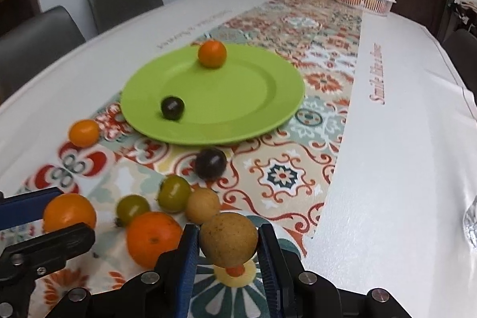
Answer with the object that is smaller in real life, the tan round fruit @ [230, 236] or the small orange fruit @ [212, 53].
tan round fruit
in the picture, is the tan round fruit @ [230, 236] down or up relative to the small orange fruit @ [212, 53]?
down
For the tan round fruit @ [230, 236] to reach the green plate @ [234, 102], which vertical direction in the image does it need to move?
up
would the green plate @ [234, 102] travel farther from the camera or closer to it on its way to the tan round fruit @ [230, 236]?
closer
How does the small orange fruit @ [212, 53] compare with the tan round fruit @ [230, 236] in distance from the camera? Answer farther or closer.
farther
